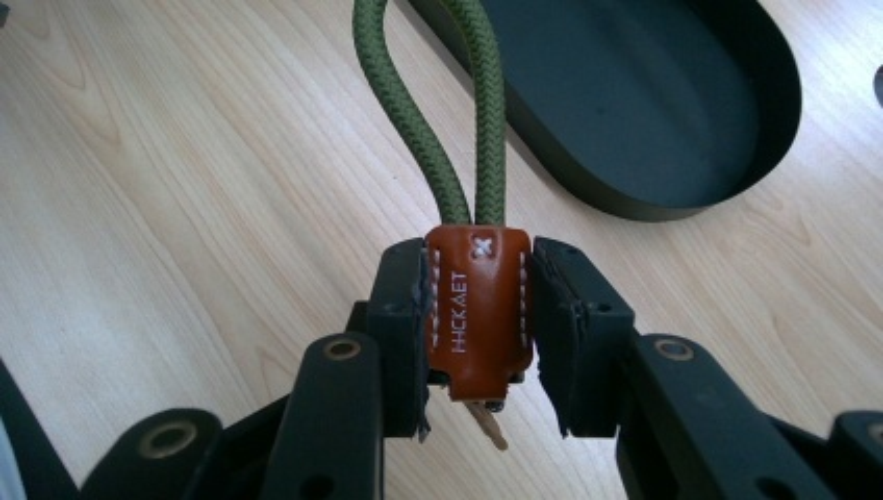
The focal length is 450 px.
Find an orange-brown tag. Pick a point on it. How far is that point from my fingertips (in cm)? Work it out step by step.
Where the fingertips would meet: at (476, 276), depth ≈ 11.2 cm
Orange-brown tag: at (480, 338), depth ≈ 9.6 cm
Forward = object depth - fingertip depth = 9.6 - 11.2 = -1.6 cm
Right of the fingertips ≈ -0.1 cm
Down from the fingertips ≈ 1.2 cm
Total distance = √(forward² + right² + down²) = √((-1.6)² + (-0.1)² + 1.2²) = 2.0 cm
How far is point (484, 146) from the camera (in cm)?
10.6
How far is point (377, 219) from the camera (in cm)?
24.6
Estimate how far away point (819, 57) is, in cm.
29.0
